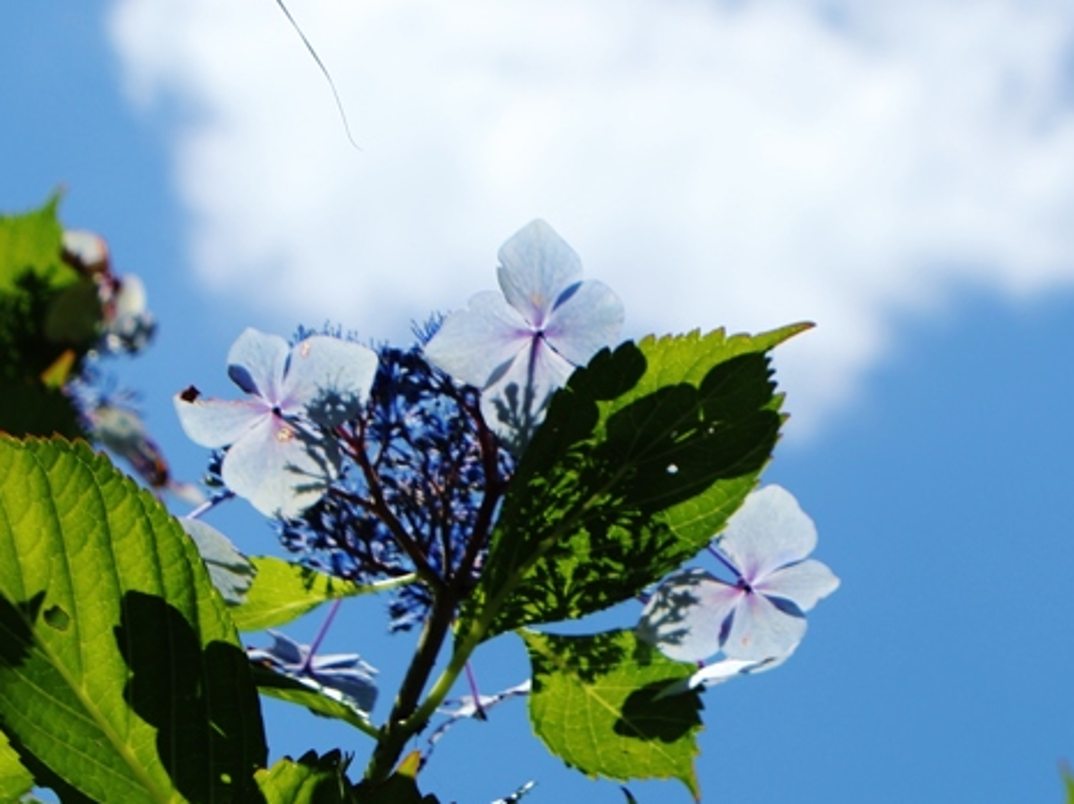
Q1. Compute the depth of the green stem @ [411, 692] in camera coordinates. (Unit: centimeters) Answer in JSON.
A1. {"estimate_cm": 54.1}

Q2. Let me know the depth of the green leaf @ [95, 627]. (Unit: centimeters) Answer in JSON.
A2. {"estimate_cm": 48.6}

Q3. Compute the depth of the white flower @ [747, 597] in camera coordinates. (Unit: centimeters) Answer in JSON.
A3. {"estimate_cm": 59.9}

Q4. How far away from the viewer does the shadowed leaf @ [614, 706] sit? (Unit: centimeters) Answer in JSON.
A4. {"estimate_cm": 57.7}

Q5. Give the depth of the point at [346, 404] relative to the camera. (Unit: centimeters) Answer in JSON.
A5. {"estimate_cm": 58.8}

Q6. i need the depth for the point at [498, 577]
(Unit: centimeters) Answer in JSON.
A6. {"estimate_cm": 54.1}

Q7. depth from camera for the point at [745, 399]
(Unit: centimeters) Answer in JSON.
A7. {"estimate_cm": 52.2}

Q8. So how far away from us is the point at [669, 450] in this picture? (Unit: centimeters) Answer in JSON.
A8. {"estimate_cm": 52.2}

